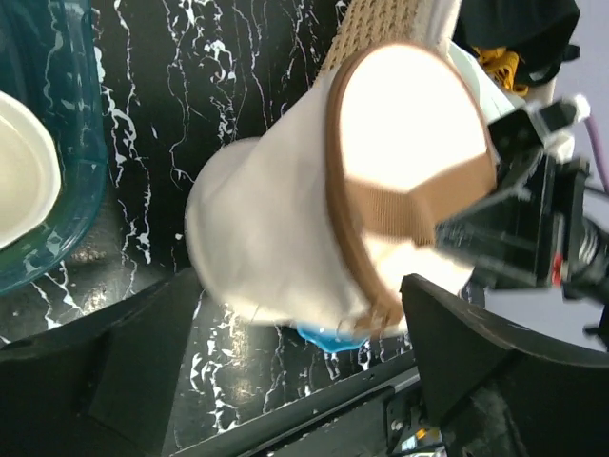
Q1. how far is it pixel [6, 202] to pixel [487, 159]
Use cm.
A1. 28.3

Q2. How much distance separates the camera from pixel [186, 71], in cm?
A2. 35.1

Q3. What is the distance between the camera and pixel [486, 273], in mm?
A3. 241

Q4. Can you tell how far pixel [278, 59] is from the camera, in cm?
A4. 42.3

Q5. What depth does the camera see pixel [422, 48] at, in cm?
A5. 21.7

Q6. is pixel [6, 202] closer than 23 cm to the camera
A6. Yes

